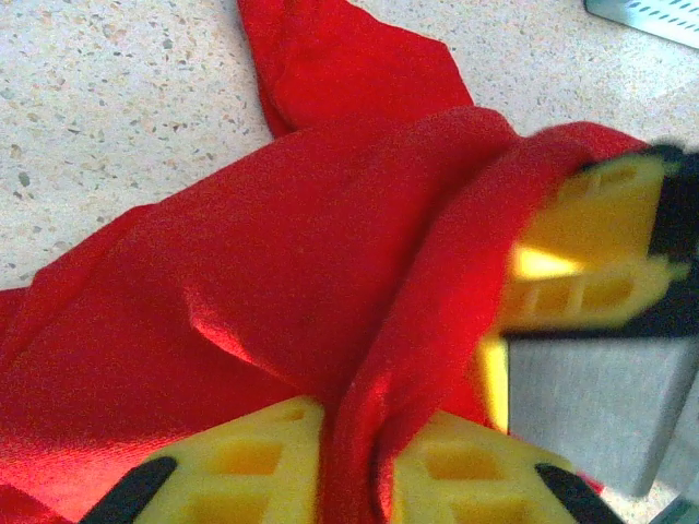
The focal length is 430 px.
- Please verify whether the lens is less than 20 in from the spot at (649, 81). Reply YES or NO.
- YES
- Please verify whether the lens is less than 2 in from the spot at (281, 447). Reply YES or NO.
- NO
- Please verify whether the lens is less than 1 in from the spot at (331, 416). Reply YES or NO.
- NO
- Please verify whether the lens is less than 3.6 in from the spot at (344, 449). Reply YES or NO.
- YES
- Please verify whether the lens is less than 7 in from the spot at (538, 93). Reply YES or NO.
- NO
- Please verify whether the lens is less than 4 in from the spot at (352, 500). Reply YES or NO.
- YES
